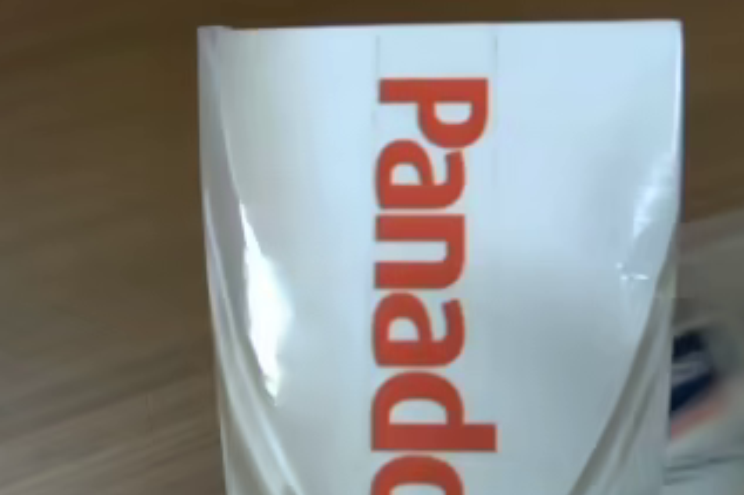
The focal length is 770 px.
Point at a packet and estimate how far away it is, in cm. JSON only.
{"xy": [442, 160], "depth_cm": 7.7}
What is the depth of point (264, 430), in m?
0.078
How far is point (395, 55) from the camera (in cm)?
7.9
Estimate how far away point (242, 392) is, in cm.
7.8
